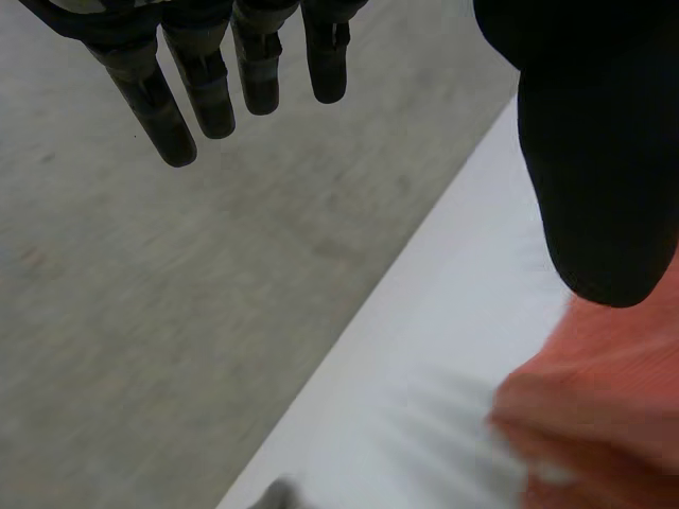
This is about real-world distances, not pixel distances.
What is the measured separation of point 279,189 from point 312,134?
112 millimetres

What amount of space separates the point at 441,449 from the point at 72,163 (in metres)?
0.587

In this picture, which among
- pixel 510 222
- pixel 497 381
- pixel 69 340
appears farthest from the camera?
pixel 69 340

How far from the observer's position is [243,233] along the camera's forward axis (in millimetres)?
643

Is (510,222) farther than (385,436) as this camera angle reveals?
Yes

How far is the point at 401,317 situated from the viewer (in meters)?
0.533

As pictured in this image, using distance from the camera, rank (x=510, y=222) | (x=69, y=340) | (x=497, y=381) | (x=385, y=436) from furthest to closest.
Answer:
1. (x=69, y=340)
2. (x=510, y=222)
3. (x=385, y=436)
4. (x=497, y=381)

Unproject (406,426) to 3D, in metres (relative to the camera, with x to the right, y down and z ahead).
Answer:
(0.058, 0.148, 0.363)

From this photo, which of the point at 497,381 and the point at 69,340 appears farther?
the point at 69,340

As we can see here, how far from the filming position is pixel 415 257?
2.138ft

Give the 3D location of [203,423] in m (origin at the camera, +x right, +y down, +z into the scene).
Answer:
(-0.200, 0.241, 0.603)

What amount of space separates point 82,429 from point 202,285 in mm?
245

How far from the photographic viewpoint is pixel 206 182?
0.631 metres

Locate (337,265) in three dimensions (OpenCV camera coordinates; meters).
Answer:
(-0.004, 0.013, 0.690)

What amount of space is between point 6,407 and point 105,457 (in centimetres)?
13.7

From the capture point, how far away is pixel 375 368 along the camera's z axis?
490 millimetres

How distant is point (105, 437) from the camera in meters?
0.560

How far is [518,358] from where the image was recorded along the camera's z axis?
314 millimetres

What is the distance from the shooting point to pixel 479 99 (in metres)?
0.812

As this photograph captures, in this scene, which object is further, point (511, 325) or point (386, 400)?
point (386, 400)

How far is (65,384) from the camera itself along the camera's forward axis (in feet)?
1.803

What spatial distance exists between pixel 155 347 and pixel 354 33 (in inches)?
24.28

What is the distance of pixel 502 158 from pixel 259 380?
1.653ft
